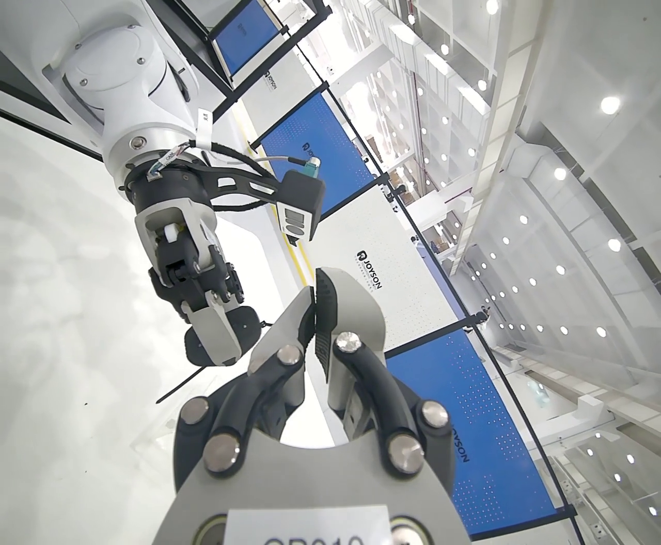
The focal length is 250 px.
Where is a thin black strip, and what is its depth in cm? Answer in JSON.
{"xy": [322, 87], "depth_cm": 189.8}
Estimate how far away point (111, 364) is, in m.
0.275
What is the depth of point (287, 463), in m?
0.056
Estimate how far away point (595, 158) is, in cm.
310.3
